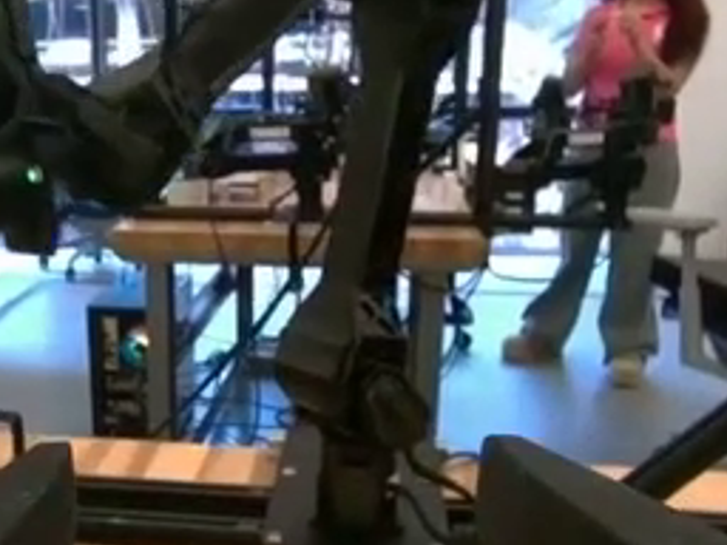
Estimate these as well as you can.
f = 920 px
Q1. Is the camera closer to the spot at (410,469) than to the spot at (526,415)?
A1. Yep.

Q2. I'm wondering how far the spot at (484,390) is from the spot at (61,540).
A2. 3.15 meters.

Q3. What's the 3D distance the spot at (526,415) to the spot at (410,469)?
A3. 2.35 meters.

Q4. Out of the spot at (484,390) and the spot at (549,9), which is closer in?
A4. The spot at (484,390).

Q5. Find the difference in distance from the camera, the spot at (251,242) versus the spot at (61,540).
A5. 1.75 meters.

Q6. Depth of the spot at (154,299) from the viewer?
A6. 1.93 meters.

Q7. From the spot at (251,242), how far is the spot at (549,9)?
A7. 2.64 meters.

